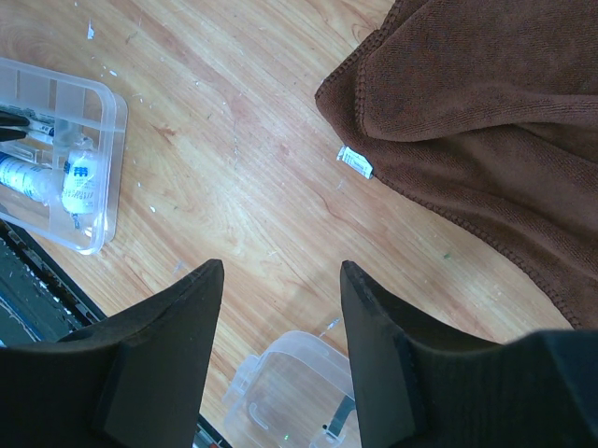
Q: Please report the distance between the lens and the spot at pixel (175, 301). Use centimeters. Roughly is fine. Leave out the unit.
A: 10
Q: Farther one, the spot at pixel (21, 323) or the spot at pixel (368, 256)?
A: spot at pixel (21, 323)
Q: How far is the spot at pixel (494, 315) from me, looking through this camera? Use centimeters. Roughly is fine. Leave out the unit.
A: 25
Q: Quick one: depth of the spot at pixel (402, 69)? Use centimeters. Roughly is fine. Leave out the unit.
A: 21
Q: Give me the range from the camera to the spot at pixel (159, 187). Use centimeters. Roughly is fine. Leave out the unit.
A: 33
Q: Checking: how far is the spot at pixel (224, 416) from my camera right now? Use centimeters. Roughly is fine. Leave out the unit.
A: 35
